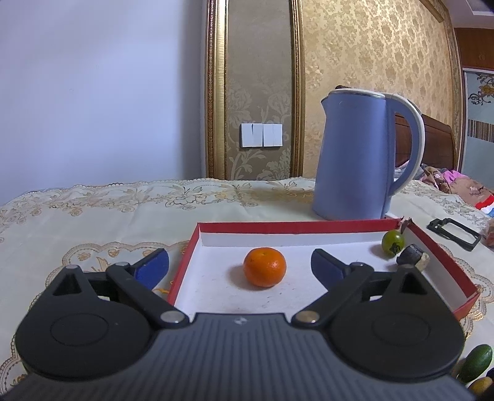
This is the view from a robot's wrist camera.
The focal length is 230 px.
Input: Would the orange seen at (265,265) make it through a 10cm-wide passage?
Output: Yes.
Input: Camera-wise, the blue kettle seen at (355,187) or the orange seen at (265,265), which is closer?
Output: The orange.
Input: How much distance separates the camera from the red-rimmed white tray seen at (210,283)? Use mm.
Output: 234mm.
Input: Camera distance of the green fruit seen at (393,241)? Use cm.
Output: 25.2cm.
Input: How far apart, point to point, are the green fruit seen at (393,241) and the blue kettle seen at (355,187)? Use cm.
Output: 11.9cm.
